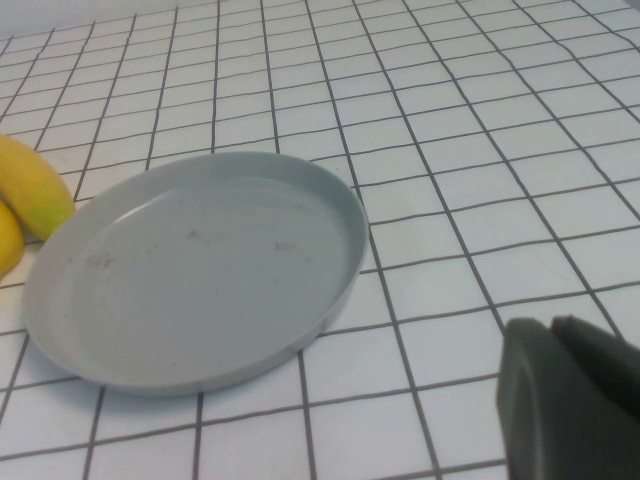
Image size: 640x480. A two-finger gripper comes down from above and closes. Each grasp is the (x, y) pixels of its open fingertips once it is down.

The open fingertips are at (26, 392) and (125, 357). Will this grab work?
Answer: No

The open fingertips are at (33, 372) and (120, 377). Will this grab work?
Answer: No

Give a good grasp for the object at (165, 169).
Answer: [[306, 276], [392, 306]]

